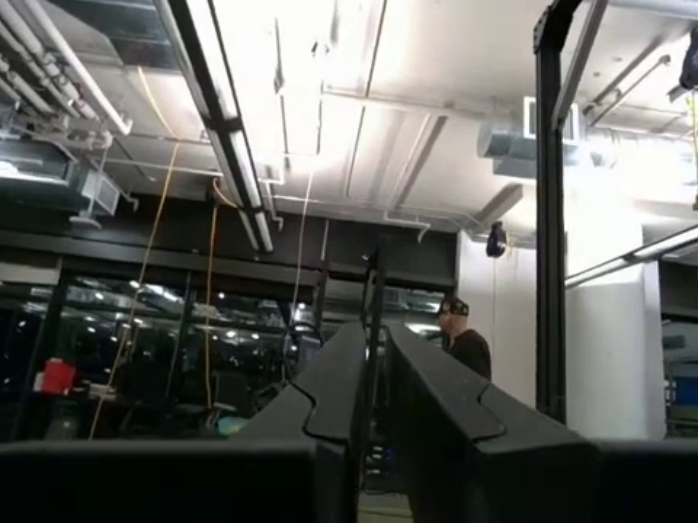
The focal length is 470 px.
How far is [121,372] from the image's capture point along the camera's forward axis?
4267 mm

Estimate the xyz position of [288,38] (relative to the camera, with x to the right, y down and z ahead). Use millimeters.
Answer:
(-341, -1252, 2636)

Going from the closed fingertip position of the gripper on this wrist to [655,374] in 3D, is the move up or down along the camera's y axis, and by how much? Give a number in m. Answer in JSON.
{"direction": "down", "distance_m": 0.858}

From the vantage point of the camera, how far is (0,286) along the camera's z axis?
4.579 meters

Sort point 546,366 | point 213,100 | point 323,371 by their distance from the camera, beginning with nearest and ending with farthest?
point 323,371
point 546,366
point 213,100

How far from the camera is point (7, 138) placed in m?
3.663

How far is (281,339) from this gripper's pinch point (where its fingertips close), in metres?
4.664

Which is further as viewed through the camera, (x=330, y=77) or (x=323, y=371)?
(x=330, y=77)

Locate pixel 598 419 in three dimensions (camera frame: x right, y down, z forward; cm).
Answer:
(189.1, 120.0, 360.4)

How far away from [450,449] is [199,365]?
15.507 ft

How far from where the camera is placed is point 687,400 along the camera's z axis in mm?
3995

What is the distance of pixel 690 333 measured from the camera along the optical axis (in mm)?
4354

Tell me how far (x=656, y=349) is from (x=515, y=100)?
2367 mm

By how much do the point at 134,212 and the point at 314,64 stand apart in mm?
2982

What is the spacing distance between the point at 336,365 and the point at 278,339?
15.405ft

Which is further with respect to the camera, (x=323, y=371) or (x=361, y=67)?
(x=361, y=67)

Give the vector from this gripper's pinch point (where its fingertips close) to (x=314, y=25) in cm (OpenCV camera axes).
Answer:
(-19.3, -128.9, 241.8)

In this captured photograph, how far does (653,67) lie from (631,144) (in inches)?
17.01

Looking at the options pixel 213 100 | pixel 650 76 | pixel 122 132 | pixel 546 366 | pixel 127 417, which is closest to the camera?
pixel 546 366

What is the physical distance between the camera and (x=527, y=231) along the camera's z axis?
4.417 meters

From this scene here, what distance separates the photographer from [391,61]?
2.728 m

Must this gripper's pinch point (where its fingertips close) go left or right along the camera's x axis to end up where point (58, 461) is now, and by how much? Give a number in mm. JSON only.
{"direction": "left", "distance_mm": 28}

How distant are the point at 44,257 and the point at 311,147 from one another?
10.182ft

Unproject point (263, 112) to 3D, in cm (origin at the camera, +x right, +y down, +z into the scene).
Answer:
(-60.6, -105.4, 332.5)

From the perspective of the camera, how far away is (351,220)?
491.7 cm

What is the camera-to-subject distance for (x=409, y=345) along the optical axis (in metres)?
0.092

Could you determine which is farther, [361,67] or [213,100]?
[361,67]
